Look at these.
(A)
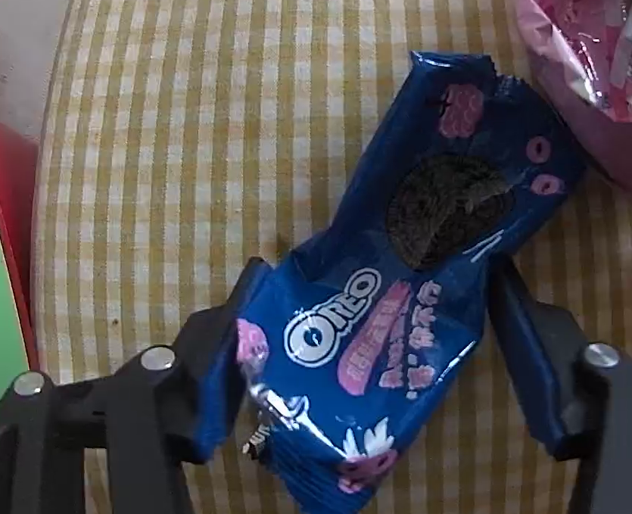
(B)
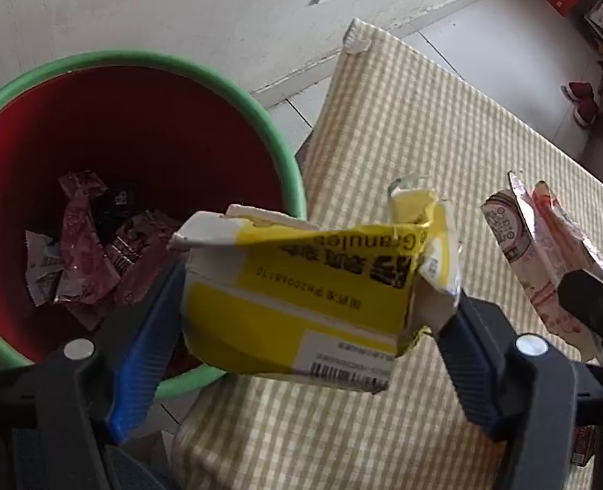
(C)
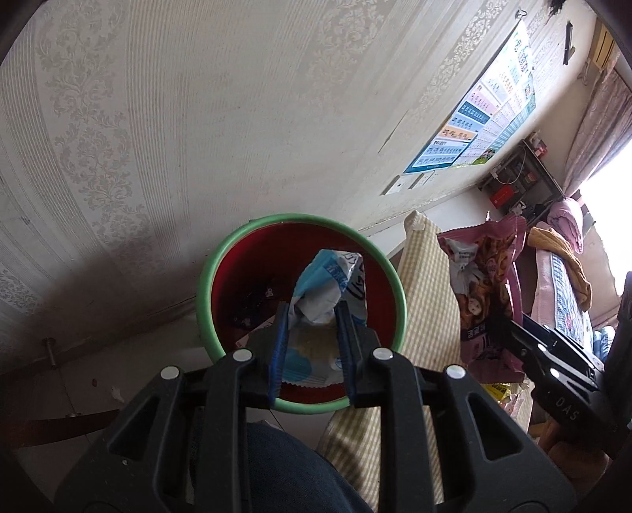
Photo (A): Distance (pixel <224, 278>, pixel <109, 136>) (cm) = 6.0
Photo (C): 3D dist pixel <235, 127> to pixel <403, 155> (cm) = 44.9
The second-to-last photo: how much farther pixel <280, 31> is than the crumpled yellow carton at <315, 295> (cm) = 52.4
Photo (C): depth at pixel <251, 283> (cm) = 39.9
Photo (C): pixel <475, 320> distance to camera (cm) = 13.6
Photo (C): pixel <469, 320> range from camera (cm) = 13.9
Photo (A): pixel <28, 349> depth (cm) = 13.3
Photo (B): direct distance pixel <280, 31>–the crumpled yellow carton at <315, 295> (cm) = 63.5
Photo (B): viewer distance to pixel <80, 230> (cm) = 37.2
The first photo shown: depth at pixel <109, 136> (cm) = 13.9
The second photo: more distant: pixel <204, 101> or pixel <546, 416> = pixel <204, 101>
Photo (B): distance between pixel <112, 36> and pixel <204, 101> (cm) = 18.0
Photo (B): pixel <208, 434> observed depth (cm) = 24.8
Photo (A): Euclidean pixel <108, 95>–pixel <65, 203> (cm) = 3.9
